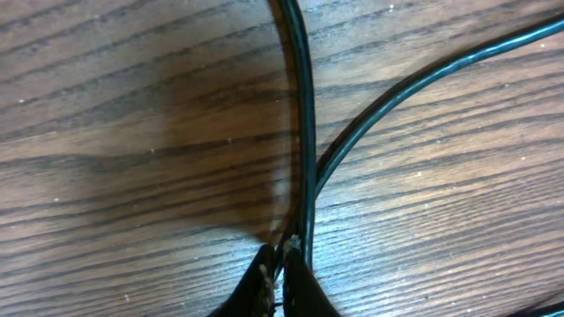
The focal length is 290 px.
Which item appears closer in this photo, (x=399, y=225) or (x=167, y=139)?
(x=167, y=139)

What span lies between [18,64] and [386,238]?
0.426ft

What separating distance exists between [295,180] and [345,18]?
53 millimetres

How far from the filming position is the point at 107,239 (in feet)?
0.318

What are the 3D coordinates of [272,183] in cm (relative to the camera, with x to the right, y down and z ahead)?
(-0.4, 0.8, 9.8)

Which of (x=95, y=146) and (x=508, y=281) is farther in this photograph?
(x=508, y=281)

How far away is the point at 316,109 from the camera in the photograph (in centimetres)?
9.1

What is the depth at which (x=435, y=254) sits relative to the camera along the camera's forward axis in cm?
11.6

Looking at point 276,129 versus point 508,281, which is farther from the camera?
point 508,281

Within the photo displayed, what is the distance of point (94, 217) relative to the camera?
94 mm

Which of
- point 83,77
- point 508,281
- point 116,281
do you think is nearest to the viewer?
point 83,77

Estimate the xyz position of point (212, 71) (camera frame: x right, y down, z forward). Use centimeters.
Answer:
(-2.1, -2.6, 8.4)

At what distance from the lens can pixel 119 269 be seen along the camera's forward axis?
3.98 inches

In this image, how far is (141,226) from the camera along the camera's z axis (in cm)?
9.7

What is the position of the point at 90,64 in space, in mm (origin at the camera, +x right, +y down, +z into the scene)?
(-54, -27, 80)

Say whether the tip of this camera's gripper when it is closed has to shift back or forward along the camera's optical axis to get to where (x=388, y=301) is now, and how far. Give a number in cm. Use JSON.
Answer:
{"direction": "forward", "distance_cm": 2.6}

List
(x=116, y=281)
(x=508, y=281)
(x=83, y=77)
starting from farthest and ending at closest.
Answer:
(x=508, y=281)
(x=116, y=281)
(x=83, y=77)

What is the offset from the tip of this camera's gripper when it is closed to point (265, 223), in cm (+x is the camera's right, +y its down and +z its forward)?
(-0.5, -1.1, 0.7)

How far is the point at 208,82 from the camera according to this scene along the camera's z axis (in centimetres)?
8.5

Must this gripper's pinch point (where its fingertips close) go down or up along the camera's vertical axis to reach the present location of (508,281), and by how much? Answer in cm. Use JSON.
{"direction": "down", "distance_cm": 2.0}

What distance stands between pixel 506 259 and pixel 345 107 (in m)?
0.100

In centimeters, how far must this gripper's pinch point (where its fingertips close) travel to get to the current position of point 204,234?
2.8

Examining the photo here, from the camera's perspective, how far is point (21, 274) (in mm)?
97

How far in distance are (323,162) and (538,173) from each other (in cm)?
8.6

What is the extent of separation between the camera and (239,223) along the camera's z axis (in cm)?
10.1

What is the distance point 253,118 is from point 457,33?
7.0cm

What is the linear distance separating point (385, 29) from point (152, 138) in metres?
0.078
